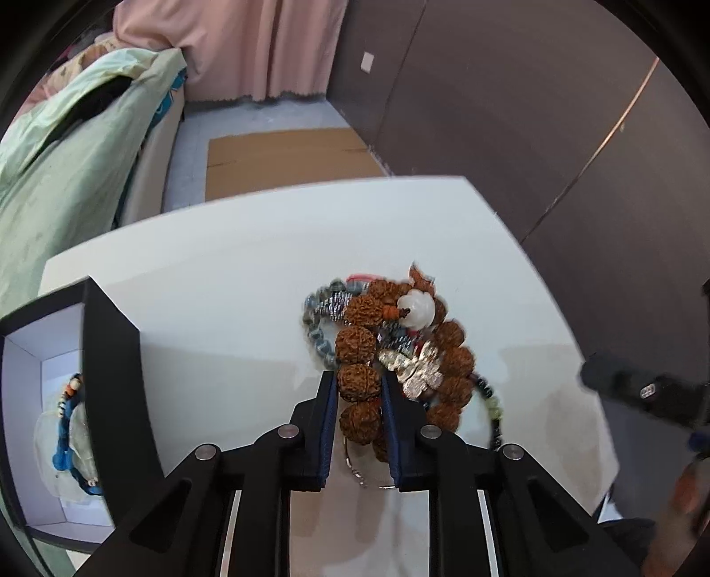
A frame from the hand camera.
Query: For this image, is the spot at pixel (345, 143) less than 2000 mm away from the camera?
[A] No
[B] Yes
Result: [B]
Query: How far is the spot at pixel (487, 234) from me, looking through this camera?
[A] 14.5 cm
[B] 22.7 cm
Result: [B]
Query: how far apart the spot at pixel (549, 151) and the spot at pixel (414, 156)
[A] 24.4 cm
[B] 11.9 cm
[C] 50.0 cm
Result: [C]
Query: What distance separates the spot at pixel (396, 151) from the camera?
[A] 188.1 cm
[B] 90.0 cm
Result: [B]
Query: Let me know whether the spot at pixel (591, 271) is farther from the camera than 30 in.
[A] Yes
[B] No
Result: [B]
